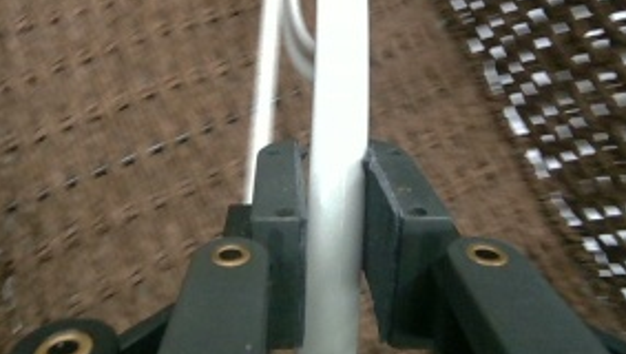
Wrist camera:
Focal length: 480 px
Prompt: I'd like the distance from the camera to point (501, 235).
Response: 0.235 metres

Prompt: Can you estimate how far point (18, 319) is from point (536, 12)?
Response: 0.247 metres

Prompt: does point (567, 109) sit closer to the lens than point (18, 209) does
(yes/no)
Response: No

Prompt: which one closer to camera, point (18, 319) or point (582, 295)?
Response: Point (18, 319)

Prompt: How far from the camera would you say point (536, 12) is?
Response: 0.214 metres

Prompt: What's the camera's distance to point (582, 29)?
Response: 0.199 metres

